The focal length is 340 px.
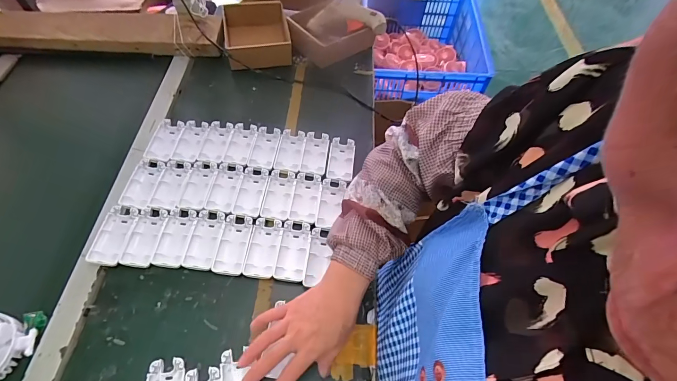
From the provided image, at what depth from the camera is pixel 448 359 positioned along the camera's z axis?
0.858ft

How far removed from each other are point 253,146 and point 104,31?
1.466 feet

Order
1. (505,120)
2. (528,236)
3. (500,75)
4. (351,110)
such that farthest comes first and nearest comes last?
(500,75) → (351,110) → (505,120) → (528,236)

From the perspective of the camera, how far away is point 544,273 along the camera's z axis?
0.740 ft

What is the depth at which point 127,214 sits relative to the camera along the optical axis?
525mm

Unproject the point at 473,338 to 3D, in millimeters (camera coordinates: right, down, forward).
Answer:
(99, 109, 254)

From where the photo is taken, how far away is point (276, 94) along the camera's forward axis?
2.346 feet

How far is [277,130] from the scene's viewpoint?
2.064ft

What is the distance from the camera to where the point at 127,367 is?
421 mm

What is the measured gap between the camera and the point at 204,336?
45.0cm

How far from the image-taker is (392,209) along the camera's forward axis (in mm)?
412

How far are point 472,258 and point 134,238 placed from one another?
18.60 inches

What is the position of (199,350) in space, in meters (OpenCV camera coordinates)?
(-0.184, 0.212, 0.440)

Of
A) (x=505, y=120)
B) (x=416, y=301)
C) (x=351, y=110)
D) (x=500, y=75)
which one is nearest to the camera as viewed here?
(x=505, y=120)

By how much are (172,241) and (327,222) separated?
23.9 cm

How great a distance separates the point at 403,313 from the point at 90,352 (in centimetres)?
40.2

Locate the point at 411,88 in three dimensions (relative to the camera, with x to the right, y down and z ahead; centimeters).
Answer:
(27.2, -38.2, 130.6)

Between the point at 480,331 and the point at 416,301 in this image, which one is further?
the point at 416,301

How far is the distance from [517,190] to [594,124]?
0.06 m

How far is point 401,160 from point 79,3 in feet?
5.95

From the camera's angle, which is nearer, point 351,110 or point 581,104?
point 581,104

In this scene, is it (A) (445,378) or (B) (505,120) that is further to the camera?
(B) (505,120)

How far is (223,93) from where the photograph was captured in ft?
2.30
